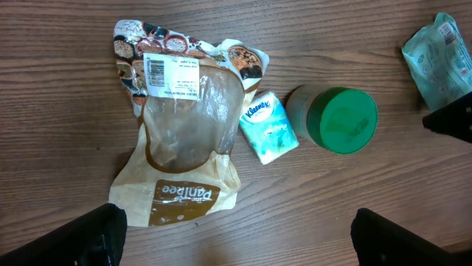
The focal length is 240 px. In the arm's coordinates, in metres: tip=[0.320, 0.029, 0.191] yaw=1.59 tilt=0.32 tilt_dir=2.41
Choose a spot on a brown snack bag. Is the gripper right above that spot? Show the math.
Brown snack bag: at (190, 80)
Spot straight below the gripper: (202, 132)
Error right in the picture ≈ -0.011 m
Error up in the picture ≈ 0.052 m
Picture right, in the arm's axes = (cos(yaw), sin(yaw)) = (cos(1.59), sin(1.59)) = (-0.019, 1.000)
Picture up, in the arm's axes = (-sin(yaw), cos(yaw)) = (-1.000, -0.019)
Move = error right · picture right + error up · picture up = -0.011 · (-0.019, 1.000) + 0.052 · (-1.000, -0.019) = (-0.052, -0.012) m
Goal = tip + move = (0.320, 0.029) + (-0.052, -0.012) = (0.268, 0.017) m
Distance to move = √((-0.052)² + (-0.012)²) = 0.053 m
Lined up (within 0.02 m)? 0.053 ≥ 0.02, so no
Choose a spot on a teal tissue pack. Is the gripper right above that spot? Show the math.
Teal tissue pack: at (264, 123)
Spot straight below the gripper: (202, 132)
Error right in the picture ≈ 0.071 m
Error up in the picture ≈ 0.006 m
Picture right, in the arm's axes = (cos(yaw), sin(yaw)) = (cos(1.59), sin(1.59)) = (-0.019, 1.000)
Picture up, in the arm's axes = (-sin(yaw), cos(yaw)) = (-1.000, -0.019)
Move = error right · picture right + error up · picture up = 0.071 · (-0.019, 1.000) + 0.006 · (-1.000, -0.019) = (-0.007, 0.071) m
Goal = tip + move = (0.320, 0.029) + (-0.007, 0.071) = (0.313, 0.100) m
Distance to move = √((-0.007)² + 0.071²) = 0.071 m
Lined up (within 0.02 m)? 0.071 ≥ 0.02, so no
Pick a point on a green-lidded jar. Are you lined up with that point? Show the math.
Green-lidded jar: at (332, 114)
Spot straight below the gripper: (202, 132)
Error right in the picture ≈ 0.120 m
Error up in the picture ≈ 0.023 m
Picture right, in the arm's axes = (cos(yaw), sin(yaw)) = (cos(1.59), sin(1.59)) = (-0.019, 1.000)
Picture up, in the arm's axes = (-sin(yaw), cos(yaw)) = (-1.000, -0.019)
Move = error right · picture right + error up · picture up = 0.120 · (-0.019, 1.000) + 0.023 · (-1.000, -0.019) = (-0.025, 0.120) m
Goal = tip + move = (0.320, 0.029) + (-0.025, 0.120) = (0.295, 0.149) m
Distance to move = √((-0.025)² + 0.120²) = 0.123 m
Lined up (within 0.02 m)? 0.123 ≥ 0.02, so no
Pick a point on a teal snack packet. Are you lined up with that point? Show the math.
Teal snack packet: at (436, 56)
Spot straight below the gripper: (202, 132)
Error right in the picture ≈ 0.317 m
Error up in the picture ≈ 0.088 m
Picture right, in the arm's axes = (cos(yaw), sin(yaw)) = (cos(1.59), sin(1.59)) = (-0.019, 1.000)
Picture up, in the arm's axes = (-sin(yaw), cos(yaw)) = (-1.000, -0.019)
Move = error right · picture right + error up · picture up = 0.317 · (-0.019, 1.000) + 0.088 · (-1.000, -0.019) = (-0.094, 0.315) m
Goal = tip + move = (0.320, 0.029) + (-0.094, 0.315) = (0.226, 0.344) m
Distance to move = √((-0.094)² + 0.315²) = 0.329 m
Lined up (within 0.02 m)? 0.329 ≥ 0.02, so no
